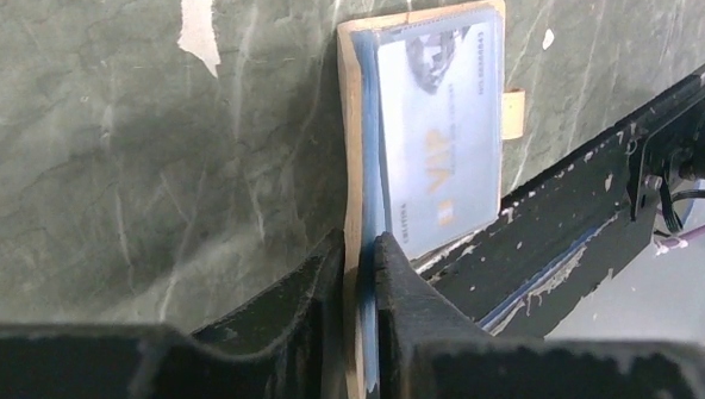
Operator: Depth reading at the spot at pixel [662, 181]? Reply in plain English.
Robot: Seen from the camera, the spot at pixel [662, 181] lies at a depth of 36.0 centimeters.
Operator: Is the camera closer to the spot at pixel [219, 281] than to the spot at pixel [72, 136]? Reply YES or NO.
Robot: NO.
Operator: How do the spot at pixel [213, 116] and the spot at pixel [440, 164] compare, which is closer to the camera? Reply in plain English.
Robot: Of the spot at pixel [213, 116] and the spot at pixel [440, 164], the camera is closer to the spot at pixel [213, 116].
